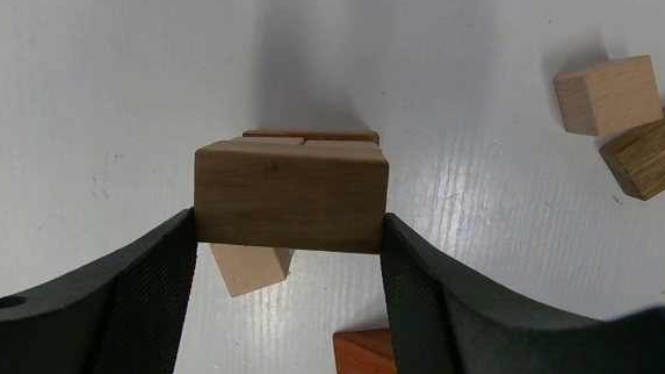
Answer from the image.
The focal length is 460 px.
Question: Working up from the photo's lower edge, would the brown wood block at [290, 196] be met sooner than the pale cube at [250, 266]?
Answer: no

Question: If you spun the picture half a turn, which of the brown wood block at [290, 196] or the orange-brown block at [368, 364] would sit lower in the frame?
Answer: the brown wood block

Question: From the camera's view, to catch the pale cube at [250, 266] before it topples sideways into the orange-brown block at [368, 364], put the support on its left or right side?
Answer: right

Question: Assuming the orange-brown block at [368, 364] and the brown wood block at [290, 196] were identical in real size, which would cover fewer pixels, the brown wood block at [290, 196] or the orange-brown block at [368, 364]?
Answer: the orange-brown block

